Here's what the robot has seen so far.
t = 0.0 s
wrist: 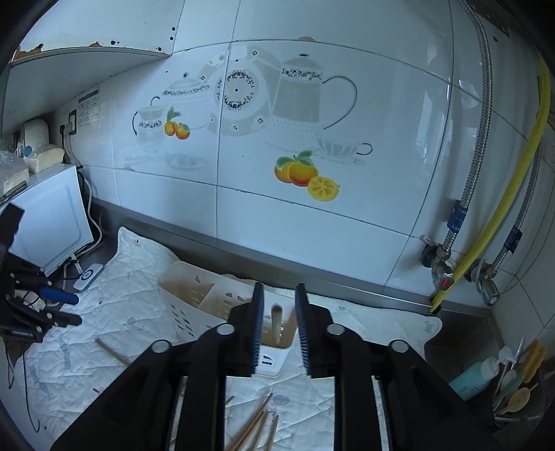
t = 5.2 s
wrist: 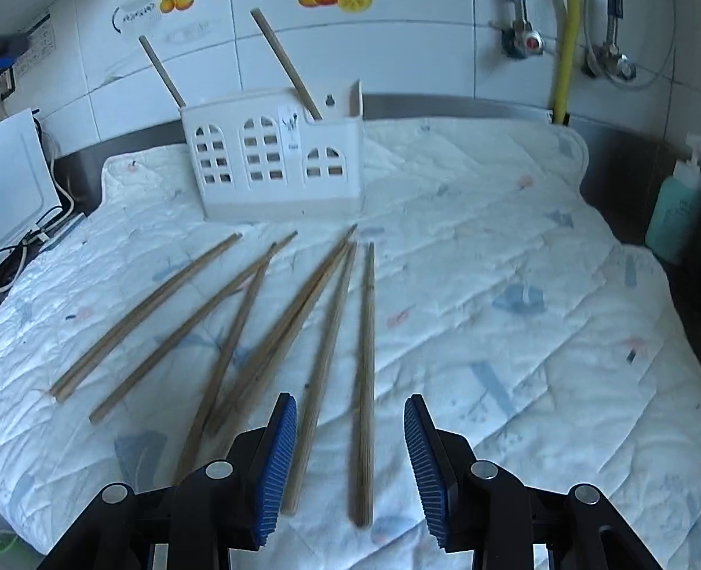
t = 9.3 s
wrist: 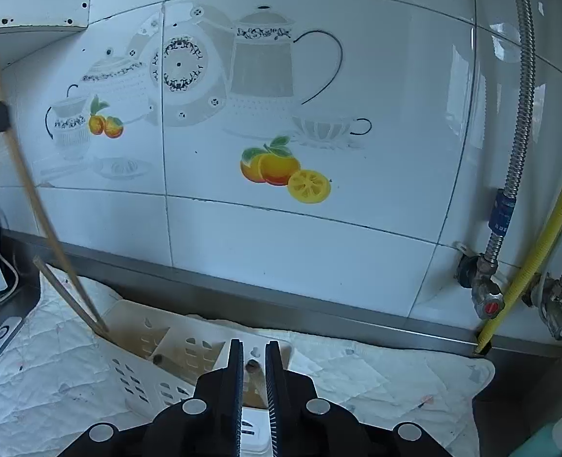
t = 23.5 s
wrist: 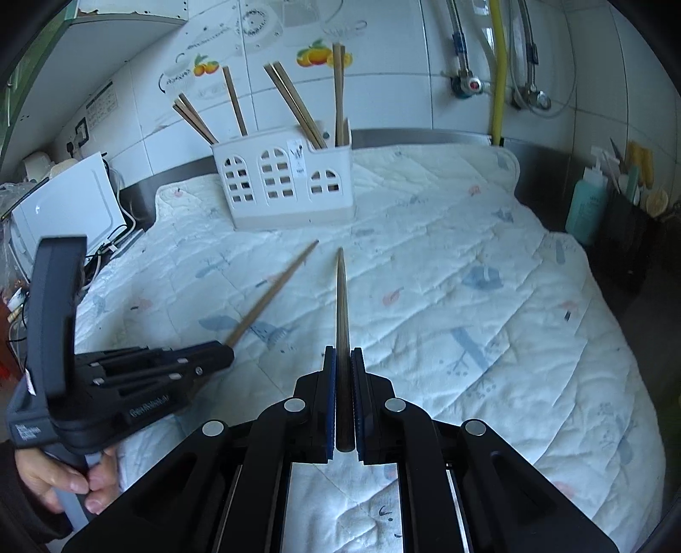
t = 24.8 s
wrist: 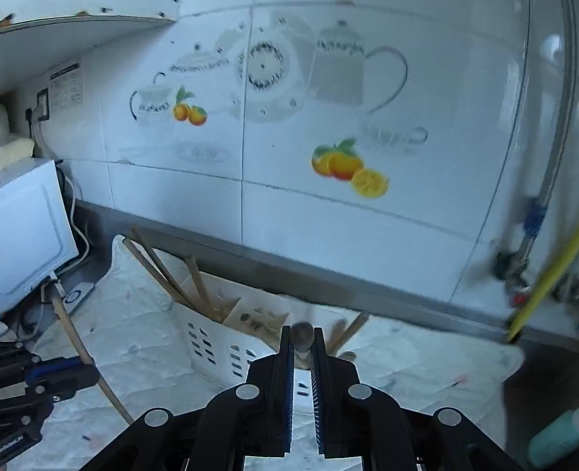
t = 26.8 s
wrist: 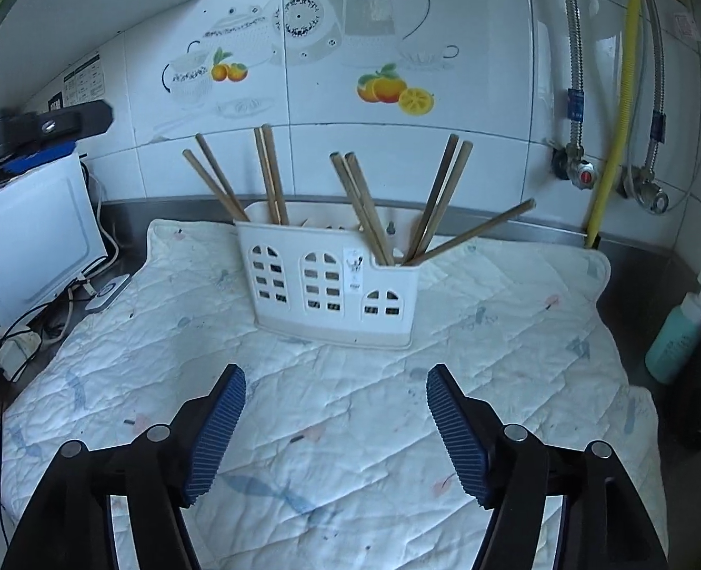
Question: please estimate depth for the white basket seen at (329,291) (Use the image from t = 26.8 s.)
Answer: 33.1cm

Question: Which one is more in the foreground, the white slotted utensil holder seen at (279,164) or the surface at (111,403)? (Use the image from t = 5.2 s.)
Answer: The surface at (111,403)

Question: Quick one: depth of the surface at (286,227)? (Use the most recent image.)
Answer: 29.9cm

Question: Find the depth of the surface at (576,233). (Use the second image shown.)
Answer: 32.7cm

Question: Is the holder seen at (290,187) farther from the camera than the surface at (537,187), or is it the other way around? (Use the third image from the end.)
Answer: The surface at (537,187)

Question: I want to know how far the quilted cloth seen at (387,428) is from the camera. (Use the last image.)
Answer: 27.1cm

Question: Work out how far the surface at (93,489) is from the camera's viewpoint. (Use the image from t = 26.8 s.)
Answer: 5.0cm

